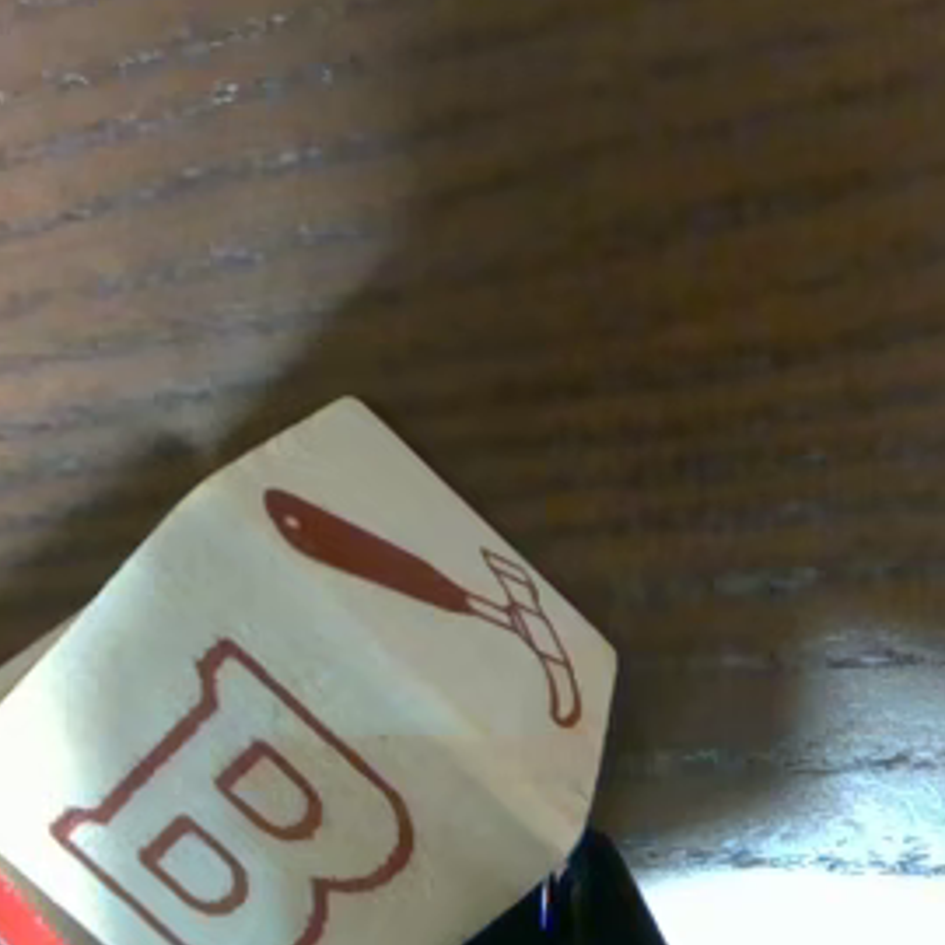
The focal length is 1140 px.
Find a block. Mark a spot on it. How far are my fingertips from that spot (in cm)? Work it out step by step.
Where the fingertips would meet: pixel (533, 937), depth ≈ 9.5 cm
Block: pixel (278, 771), depth ≈ 6.6 cm
Forward = object depth − fingertip depth = 6.6 − 9.5 = -2.9 cm
Right of the fingertips ≈ -1.5 cm
Down from the fingertips ≈ -2.0 cm
Total distance = √(forward² + right² + down²) = √((-2.9)² + (-1.5)² + (-2.0)²) = 3.8 cm
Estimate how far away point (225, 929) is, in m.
0.069
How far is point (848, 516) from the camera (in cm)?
8.9
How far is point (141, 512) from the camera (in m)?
0.099
